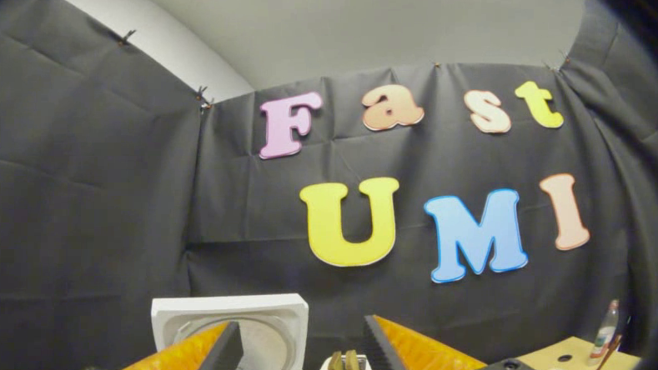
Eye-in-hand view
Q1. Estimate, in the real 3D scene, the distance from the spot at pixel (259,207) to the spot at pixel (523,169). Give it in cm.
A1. 105.6 cm.

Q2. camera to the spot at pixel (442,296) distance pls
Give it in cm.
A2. 75.0 cm.

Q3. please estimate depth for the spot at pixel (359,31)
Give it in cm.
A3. 224.2 cm.

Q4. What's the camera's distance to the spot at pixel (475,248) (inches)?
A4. 30.1 in.

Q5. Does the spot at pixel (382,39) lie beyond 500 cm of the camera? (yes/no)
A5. No.

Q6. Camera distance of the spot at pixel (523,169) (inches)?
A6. 31.4 in.

